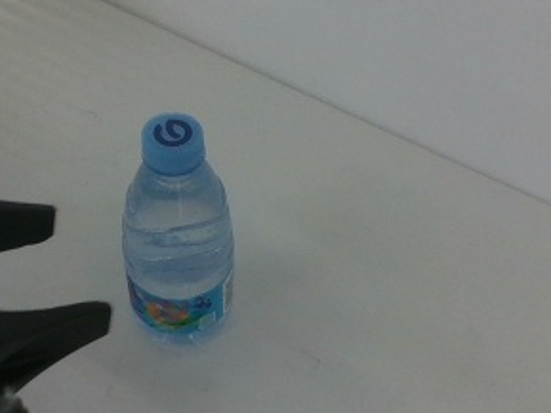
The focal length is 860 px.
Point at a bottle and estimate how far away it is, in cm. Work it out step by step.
Pixel: (174, 216)
Edge pixels: (124, 226), (229, 226)
Apparent size = 229 − 124 = 105 px
Physical size ≈ 5.9 cm
Distance from the camera = focal length × physical size / apparent size = 860 × 5.9 / 105 = 48.3 cm
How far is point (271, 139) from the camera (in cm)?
67.2
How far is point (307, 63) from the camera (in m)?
0.684
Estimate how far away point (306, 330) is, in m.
0.567
